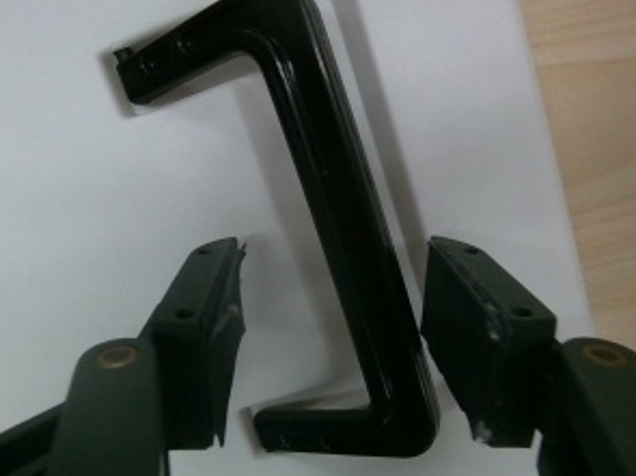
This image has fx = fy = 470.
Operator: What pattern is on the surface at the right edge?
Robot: It has a light brown wood-grain pattern.
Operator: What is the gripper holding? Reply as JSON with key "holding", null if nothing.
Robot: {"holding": null}
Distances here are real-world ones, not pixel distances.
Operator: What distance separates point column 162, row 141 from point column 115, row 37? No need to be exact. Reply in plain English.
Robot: The distance is about 25 mm.
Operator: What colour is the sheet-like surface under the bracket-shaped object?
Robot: White
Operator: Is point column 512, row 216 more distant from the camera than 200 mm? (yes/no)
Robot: No
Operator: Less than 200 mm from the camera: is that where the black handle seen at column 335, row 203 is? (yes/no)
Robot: Yes
